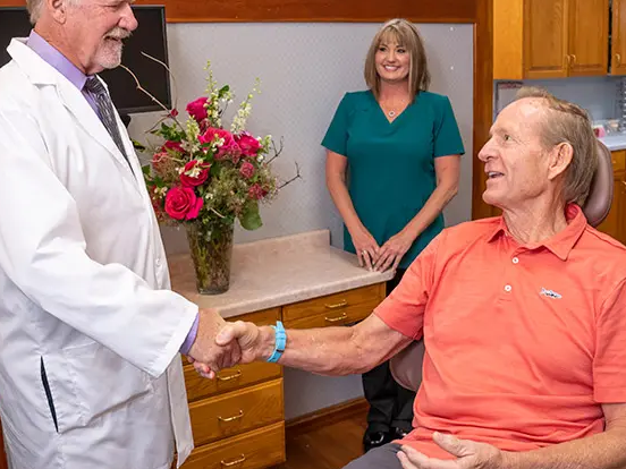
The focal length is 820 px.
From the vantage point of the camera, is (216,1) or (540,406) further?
(216,1)

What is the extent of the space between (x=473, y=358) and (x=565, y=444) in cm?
25

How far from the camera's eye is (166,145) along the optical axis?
7.73 feet

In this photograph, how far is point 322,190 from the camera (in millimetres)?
3131

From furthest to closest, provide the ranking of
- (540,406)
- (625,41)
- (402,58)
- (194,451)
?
(625,41) → (402,58) → (194,451) → (540,406)

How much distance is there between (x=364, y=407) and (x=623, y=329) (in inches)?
76.7

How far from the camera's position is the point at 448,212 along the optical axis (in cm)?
346

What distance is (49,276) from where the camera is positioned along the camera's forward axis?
147 centimetres

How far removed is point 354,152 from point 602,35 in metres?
3.42

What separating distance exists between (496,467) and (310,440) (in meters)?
1.78

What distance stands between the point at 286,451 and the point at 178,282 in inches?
32.8

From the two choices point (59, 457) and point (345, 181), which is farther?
point (345, 181)

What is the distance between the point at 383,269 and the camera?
278 centimetres

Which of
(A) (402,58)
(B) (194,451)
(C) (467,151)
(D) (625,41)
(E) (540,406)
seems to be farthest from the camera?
(D) (625,41)

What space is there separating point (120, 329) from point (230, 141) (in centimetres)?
95

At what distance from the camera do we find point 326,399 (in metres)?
3.26

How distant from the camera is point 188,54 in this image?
272 cm

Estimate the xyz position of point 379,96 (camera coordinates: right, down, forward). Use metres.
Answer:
(0.24, -0.49, 2.92)

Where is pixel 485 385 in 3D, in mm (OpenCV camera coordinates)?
(338, 296, 1615)

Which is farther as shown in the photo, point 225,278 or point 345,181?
point 345,181

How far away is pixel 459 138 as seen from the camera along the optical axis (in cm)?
292

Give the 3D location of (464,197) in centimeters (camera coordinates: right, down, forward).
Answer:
(64, -16, 349)

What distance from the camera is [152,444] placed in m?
1.80
